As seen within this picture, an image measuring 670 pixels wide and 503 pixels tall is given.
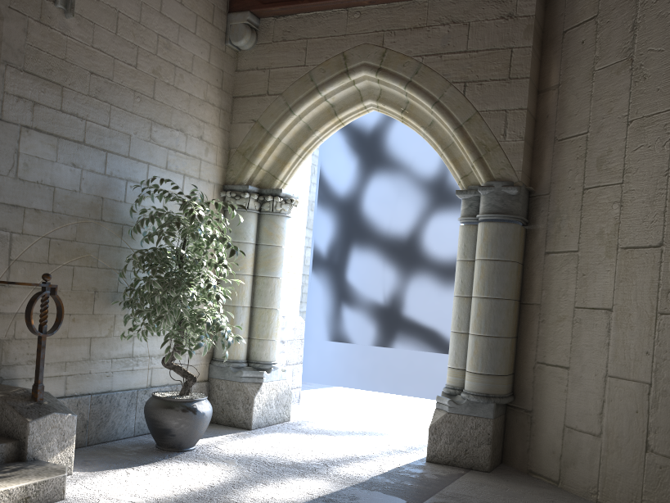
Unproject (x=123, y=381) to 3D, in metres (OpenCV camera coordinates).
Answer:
(-1.31, 0.80, 4.40)

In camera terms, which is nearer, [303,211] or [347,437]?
[347,437]

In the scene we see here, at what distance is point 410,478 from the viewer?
3996mm

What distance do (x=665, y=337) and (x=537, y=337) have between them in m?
1.00

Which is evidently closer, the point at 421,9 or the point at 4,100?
the point at 4,100

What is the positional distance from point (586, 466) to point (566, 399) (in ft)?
1.30

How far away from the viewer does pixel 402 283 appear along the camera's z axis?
667 centimetres

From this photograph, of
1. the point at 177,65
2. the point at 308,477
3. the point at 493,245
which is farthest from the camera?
the point at 177,65

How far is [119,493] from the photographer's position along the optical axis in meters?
3.24

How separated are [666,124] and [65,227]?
3.16 metres

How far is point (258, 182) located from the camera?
536 cm

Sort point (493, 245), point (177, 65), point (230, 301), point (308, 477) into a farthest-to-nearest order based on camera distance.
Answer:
1. point (230, 301)
2. point (177, 65)
3. point (493, 245)
4. point (308, 477)

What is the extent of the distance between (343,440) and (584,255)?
2.04 metres

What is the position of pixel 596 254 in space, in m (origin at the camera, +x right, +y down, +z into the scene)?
(1.44, 0.02, 4.04)

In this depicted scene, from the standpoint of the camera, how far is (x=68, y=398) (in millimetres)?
3971

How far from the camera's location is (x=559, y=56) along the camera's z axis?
4.58 meters

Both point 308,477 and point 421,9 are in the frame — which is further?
point 421,9

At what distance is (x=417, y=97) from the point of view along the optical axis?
4781mm

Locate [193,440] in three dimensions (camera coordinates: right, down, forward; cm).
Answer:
(-84, 111, 420)

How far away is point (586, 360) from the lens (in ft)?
13.2

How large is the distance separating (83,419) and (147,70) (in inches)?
84.4

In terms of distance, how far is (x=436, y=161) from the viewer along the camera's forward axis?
664 centimetres

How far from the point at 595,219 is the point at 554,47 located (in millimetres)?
1224
